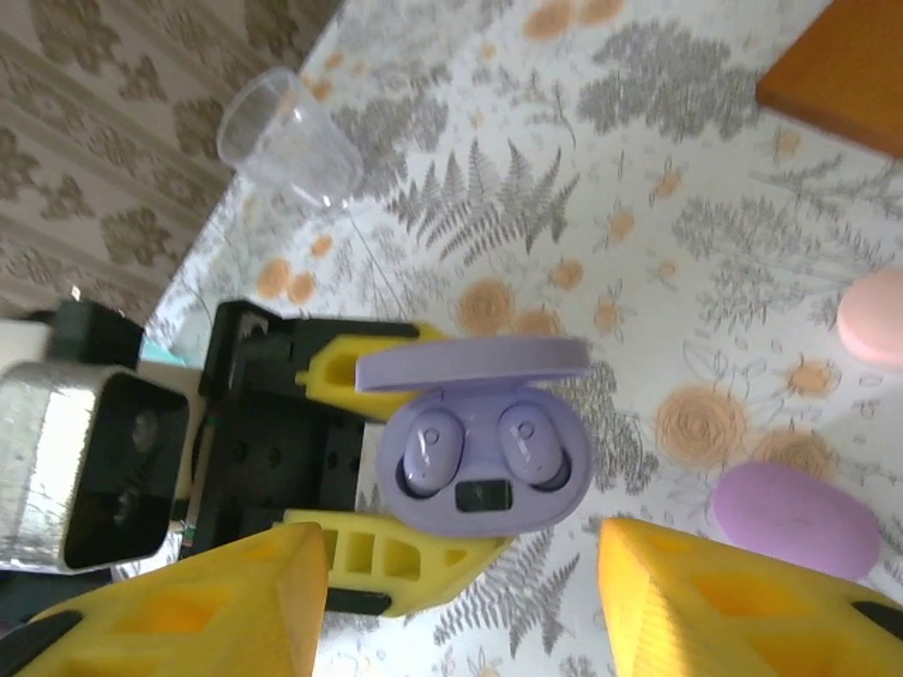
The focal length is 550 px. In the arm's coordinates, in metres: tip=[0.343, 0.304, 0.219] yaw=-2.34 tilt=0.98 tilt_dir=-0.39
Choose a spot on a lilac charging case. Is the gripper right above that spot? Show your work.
Lilac charging case: pixel (487, 454)
Spot straight below the gripper: (673, 577)
Offset right in the picture ~ -0.017 m
Offset up in the picture ~ 0.027 m
Picture right, in the arm's axes = (cos(yaw), sin(yaw)) = (cos(-2.34), sin(-2.34)) = (-0.696, -0.718)
Picture up, in the arm's axes = (-sin(yaw), cos(yaw)) = (0.718, -0.696)
Move = offset right * picture right + offset up * picture up = -0.017 * (-0.696, -0.718) + 0.027 * (0.718, -0.696) = (0.031, -0.007) m
New position = tip + move = (0.343, 0.304) + (0.031, -0.007) = (0.374, 0.297) m
Length of the move = sqrt(0.031**2 + (-0.007)**2) = 0.032 m
Lined up (within 0.02 m)? 0.032 >= 0.02, so no
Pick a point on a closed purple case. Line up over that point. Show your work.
Closed purple case: pixel (795, 519)
Spot straight below the gripper: (673, 577)
Offset right in the picture ~ 0.054 m
Offset up in the picture ~ 0.019 m
Picture right, in the arm's axes = (cos(yaw), sin(yaw)) = (cos(-2.34), sin(-2.34)) = (-0.696, -0.718)
Picture up, in the arm's axes = (-sin(yaw), cos(yaw)) = (0.718, -0.696)
Move = offset right * picture right + offset up * picture up = 0.054 * (-0.696, -0.718) + 0.019 * (0.718, -0.696) = (-0.024, -0.052) m
New position = tip + move = (0.343, 0.304) + (-0.024, -0.052) = (0.319, 0.252) m
Length of the move = sqrt((-0.024)**2 + (-0.052)**2) = 0.057 m
Already lined up (within 0.02 m)? 0.057 >= 0.02, so no
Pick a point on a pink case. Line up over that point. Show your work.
Pink case: pixel (871, 318)
Spot straight below the gripper: (673, 577)
Offset right in the picture ~ 0.101 m
Offset up in the picture ~ 0.095 m
Picture right, in the arm's axes = (cos(yaw), sin(yaw)) = (cos(-2.34), sin(-2.34)) = (-0.696, -0.718)
Picture up, in the arm's axes = (-sin(yaw), cos(yaw)) = (0.718, -0.696)
Move = offset right * picture right + offset up * picture up = 0.101 * (-0.696, -0.718) + 0.095 * (0.718, -0.696) = (-0.002, -0.139) m
New position = tip + move = (0.343, 0.304) + (-0.002, -0.139) = (0.341, 0.165) m
Length of the move = sqrt((-0.002)**2 + (-0.139)**2) = 0.139 m
Already lined up (within 0.02 m)? 0.139 >= 0.02, so no
